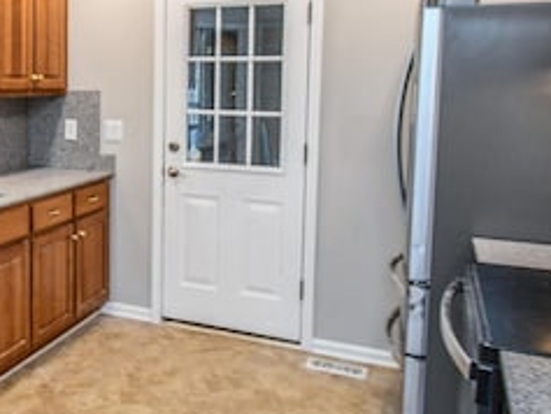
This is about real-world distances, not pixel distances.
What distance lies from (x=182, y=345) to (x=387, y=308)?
3.48 feet

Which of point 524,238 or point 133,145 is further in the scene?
point 133,145

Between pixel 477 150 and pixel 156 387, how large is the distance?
5.68 feet

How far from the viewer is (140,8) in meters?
3.53

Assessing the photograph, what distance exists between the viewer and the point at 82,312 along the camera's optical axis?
11.7ft

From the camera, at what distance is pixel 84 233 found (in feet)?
11.5

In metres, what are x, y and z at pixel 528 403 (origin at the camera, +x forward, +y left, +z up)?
(1.37, -0.42, -0.33)

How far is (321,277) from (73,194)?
1374 mm

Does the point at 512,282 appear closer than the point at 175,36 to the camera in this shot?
Yes

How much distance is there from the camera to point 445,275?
8.55ft

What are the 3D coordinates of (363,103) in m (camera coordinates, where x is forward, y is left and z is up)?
(3.40, -0.41, 0.54)

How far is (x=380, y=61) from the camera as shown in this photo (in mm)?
3342

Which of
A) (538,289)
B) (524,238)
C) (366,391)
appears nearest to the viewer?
(538,289)

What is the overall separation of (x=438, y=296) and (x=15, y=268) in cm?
177

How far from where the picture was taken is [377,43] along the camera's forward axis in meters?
3.33

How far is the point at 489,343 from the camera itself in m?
1.62

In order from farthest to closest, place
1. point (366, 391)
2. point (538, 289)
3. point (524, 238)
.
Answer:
point (366, 391) → point (524, 238) → point (538, 289)

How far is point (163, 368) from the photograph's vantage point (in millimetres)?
3282

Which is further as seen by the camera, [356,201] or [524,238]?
[356,201]

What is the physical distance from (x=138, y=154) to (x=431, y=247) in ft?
5.85

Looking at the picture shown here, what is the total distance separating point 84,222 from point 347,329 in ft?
4.85

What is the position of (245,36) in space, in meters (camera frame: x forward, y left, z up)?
(3.45, 0.17, 0.93)

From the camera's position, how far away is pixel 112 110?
145 inches
